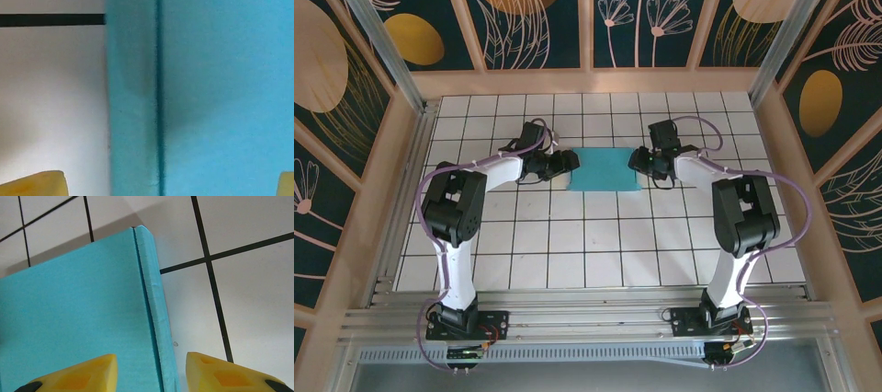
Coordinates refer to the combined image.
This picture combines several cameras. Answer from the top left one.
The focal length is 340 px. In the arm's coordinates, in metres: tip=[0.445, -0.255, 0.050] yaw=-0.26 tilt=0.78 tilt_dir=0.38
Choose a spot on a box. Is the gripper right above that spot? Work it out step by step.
Box: pixel (261, 95)
Where the gripper would land: (139, 171)
Offset right in the picture ≈ 0.051 m
Offset up in the picture ≈ 0.021 m
Picture right, in the arm's axes = (cos(yaw), sin(yaw)) = (cos(-0.26), sin(-0.26)) = (0.966, -0.257)
Picture up, in the arm's axes = (-sin(yaw), cos(yaw)) = (0.257, 0.966)
Move = offset right * picture right + offset up * picture up = 0.051 * (0.966, -0.257) + 0.021 * (0.257, 0.966) = (0.055, 0.007) m
Target = tip + move = (0.445, -0.255) + (0.055, 0.007) = (0.500, -0.248) m
Distance to move = sqrt(0.055^2 + 0.007^2) = 0.055 m
Lined up (within 0.02 m)? 0.055 >= 0.02, so no
